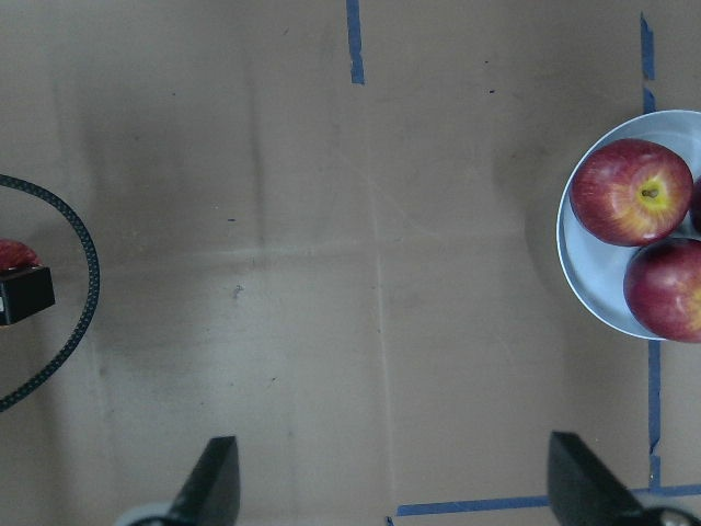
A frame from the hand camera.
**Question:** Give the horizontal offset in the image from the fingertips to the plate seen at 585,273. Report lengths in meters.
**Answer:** 0.177 metres right.

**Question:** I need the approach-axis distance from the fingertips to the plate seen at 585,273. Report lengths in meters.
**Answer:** ~0.261 metres.

